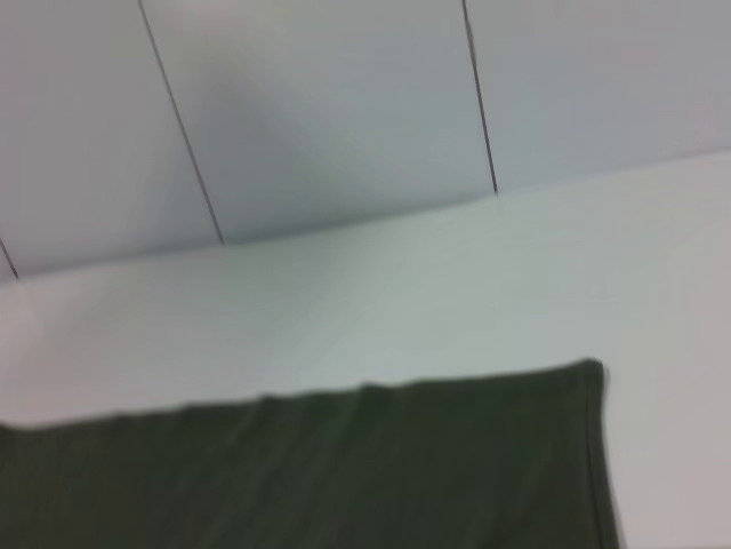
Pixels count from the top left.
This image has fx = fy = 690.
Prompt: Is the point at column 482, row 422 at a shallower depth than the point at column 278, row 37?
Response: Yes

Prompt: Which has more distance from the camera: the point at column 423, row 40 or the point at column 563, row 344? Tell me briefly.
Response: That would be the point at column 423, row 40.

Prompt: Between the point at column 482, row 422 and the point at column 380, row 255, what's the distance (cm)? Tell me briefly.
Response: I'd say 33.7 centimetres.

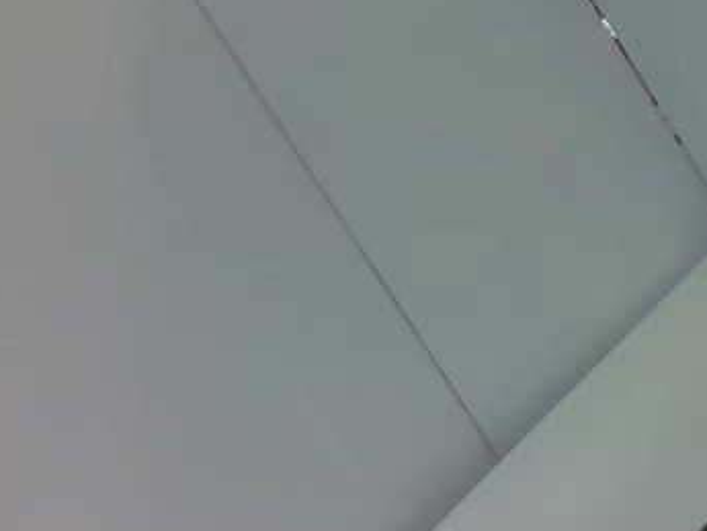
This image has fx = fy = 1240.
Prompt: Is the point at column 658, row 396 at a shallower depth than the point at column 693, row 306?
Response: Yes

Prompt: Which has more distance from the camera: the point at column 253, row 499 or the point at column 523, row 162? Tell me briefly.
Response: That would be the point at column 523, row 162.

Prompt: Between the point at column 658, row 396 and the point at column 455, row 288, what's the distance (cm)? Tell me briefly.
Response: I'd say 21.0 centimetres.

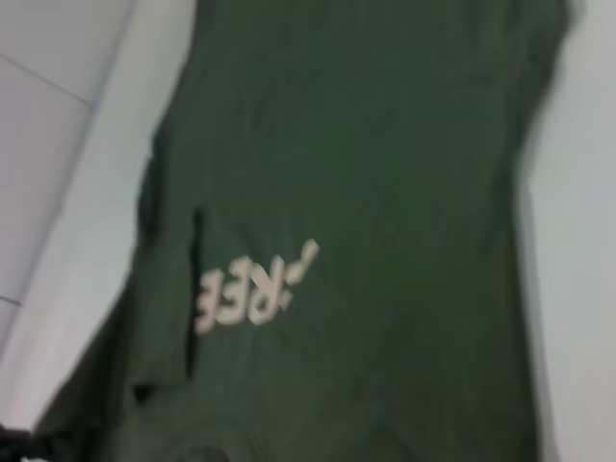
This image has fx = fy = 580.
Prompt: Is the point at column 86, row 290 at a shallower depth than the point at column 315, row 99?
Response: No

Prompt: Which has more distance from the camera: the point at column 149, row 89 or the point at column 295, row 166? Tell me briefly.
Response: That would be the point at column 149, row 89.

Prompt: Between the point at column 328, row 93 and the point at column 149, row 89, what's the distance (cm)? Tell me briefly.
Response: I'd say 48.6 centimetres.

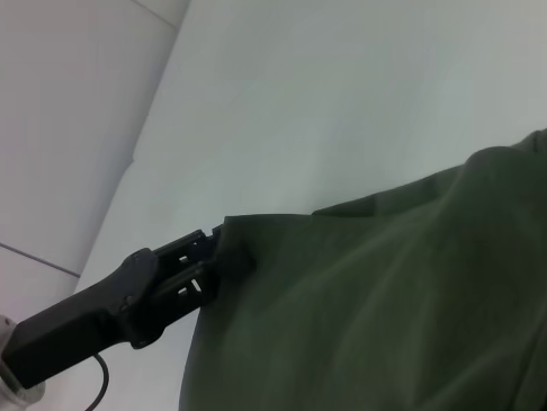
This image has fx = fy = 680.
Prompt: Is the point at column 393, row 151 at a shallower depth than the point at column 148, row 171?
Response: Yes

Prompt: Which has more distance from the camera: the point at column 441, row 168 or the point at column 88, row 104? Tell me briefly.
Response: That would be the point at column 88, row 104.

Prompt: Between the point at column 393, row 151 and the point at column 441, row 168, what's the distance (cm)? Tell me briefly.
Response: I'd say 5.0 centimetres.

